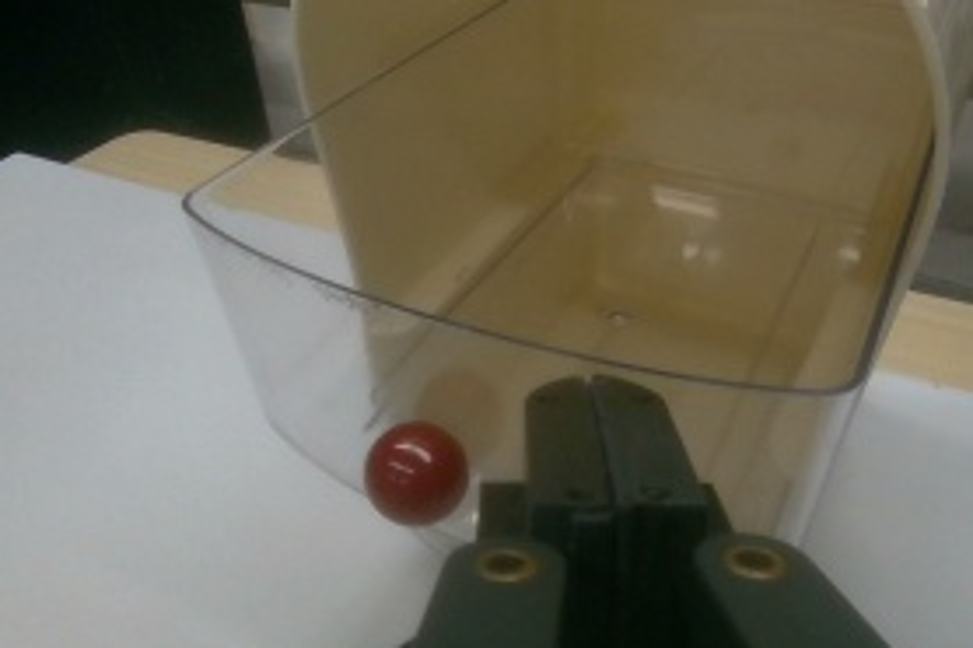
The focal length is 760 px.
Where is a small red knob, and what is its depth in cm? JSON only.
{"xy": [418, 474], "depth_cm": 14.0}
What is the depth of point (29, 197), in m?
0.481
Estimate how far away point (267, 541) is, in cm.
28.7
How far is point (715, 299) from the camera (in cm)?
31.9
